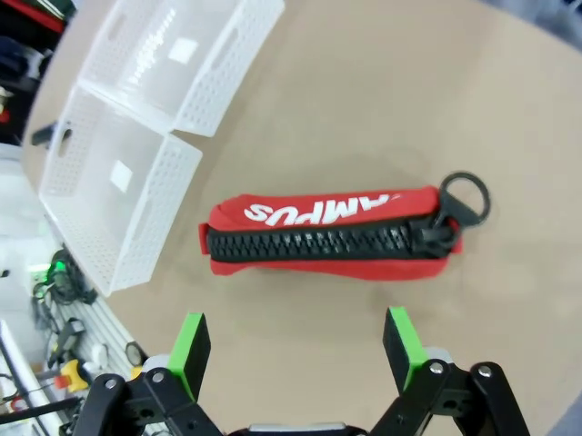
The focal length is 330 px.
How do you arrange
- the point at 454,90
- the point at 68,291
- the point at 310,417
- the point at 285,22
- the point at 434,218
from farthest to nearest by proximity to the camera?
the point at 68,291
the point at 285,22
the point at 310,417
the point at 454,90
the point at 434,218

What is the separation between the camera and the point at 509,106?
24.5cm

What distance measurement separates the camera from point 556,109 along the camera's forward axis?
0.224 metres

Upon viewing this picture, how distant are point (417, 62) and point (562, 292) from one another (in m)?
0.259

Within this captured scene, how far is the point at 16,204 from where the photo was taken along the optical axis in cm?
148.9

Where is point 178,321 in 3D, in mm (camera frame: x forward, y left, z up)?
(398, 145, -125)

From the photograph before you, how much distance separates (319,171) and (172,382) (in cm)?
26.5

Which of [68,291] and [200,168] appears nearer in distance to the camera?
[200,168]

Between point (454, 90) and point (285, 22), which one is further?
point (285, 22)

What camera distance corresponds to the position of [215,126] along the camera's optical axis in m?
0.374

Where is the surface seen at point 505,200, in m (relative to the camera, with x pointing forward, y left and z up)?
(0.248, -0.188, 0.021)

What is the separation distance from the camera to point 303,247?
0.219 metres

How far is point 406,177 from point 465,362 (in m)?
0.182

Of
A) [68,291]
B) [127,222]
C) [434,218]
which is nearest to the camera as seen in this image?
[434,218]

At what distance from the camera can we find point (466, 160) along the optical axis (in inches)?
10.40

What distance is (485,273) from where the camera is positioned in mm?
254

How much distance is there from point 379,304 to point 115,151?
444 millimetres

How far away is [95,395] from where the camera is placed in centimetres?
7.9

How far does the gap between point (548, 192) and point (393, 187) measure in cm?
15.0

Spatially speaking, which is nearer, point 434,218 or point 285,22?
point 434,218

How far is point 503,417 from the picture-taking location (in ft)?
0.214

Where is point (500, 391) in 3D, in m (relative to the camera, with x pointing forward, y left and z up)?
(0.074, -0.062, -0.049)

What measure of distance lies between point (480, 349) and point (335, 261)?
17.1 centimetres
